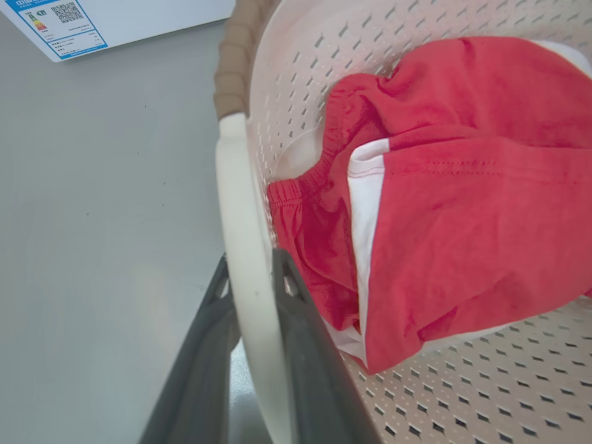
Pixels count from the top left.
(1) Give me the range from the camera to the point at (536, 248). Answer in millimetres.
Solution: 162 millimetres
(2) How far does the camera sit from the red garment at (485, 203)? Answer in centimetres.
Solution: 15.5 centimetres
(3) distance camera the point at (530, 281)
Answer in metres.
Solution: 0.163 metres
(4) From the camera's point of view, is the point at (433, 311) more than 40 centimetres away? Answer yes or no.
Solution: no
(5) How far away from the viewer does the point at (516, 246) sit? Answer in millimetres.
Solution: 162 millimetres
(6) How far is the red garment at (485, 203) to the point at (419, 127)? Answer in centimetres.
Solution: 5.1 centimetres
